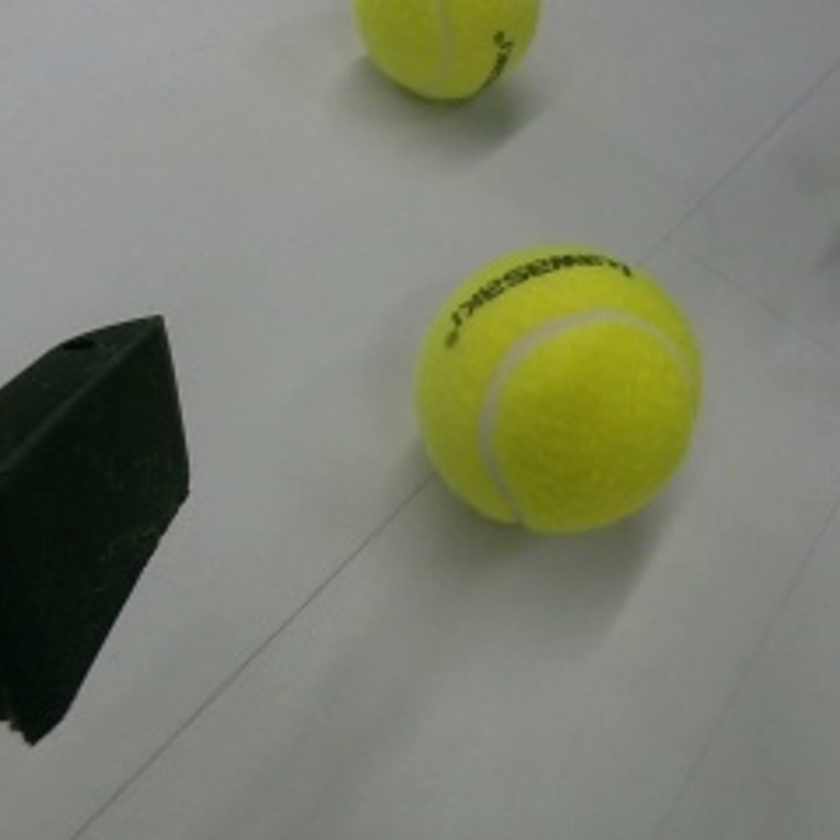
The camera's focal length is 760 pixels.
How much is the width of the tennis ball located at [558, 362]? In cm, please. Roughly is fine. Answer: My estimate is 6 centimetres.
